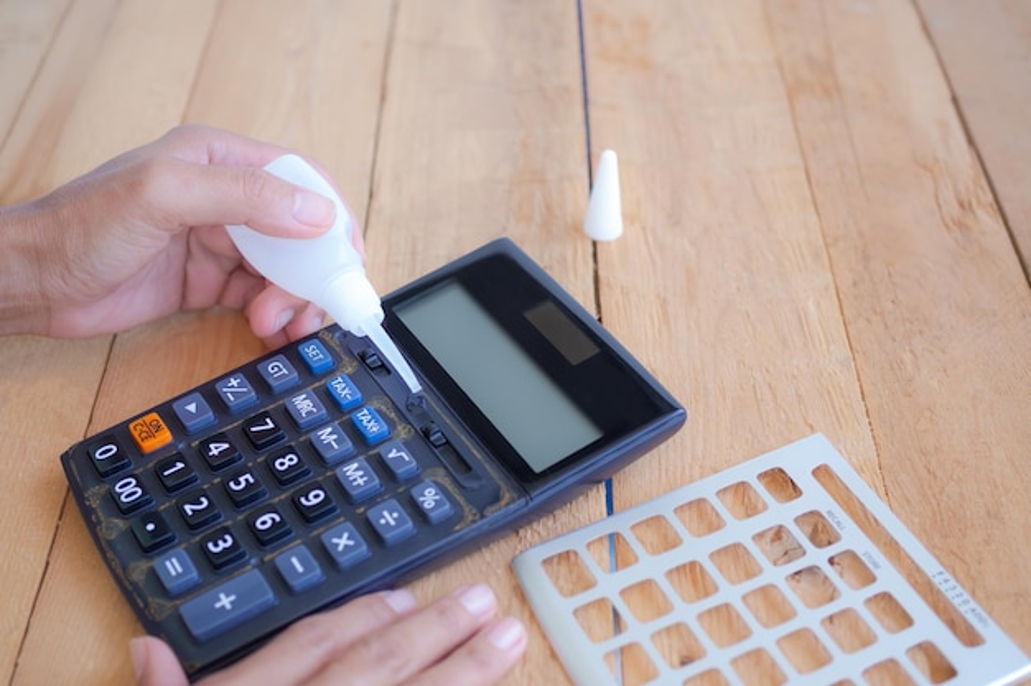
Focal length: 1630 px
Figure out the length of the white plastic cap at [605, 201]. [meters]
0.032
What's the end-to-end length of the calculator button at [228, 606]? [meters]
0.025
How wide is the white plastic cap at [605, 201], for grasping purposes? [meters]
0.012
Before I go further, how long is the calculator at [363, 456]? [meters]
0.169
